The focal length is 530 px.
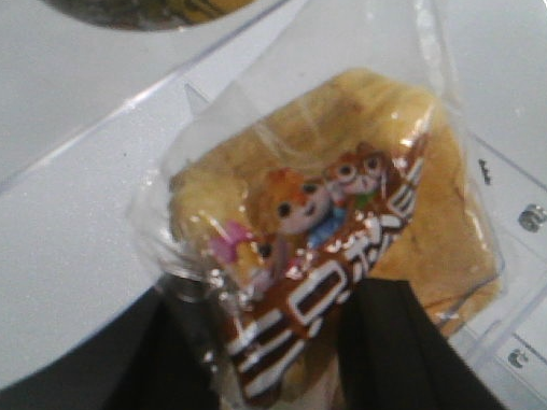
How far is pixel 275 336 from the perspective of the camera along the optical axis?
0.10 metres

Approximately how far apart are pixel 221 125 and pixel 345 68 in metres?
0.09

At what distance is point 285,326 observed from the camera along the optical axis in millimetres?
95

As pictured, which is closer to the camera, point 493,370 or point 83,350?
point 83,350

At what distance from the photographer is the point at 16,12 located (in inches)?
15.19

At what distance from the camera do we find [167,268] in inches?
3.92

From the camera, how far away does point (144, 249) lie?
0.29 metres

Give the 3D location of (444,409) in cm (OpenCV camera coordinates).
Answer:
(2.5, 3.0, 7.7)

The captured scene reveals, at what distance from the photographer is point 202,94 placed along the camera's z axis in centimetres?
34.1

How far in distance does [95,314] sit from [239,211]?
0.681 feet

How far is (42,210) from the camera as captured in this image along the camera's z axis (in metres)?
0.31

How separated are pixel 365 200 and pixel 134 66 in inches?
11.42

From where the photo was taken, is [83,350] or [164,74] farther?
[164,74]

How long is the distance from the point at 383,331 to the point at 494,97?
0.28m

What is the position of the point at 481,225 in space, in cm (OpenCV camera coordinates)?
(5.6, 0.6, 14.2)

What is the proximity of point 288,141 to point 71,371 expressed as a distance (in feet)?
0.20

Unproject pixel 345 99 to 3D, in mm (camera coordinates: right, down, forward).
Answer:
(17, -25, 124)

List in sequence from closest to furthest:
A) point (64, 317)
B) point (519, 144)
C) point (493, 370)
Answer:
1. point (493, 370)
2. point (64, 317)
3. point (519, 144)

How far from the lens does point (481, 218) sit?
0.467 ft

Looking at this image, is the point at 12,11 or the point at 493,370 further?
the point at 12,11

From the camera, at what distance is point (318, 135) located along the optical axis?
116 mm

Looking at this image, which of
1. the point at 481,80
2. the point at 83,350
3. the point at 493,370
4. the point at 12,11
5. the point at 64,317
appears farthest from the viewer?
the point at 12,11
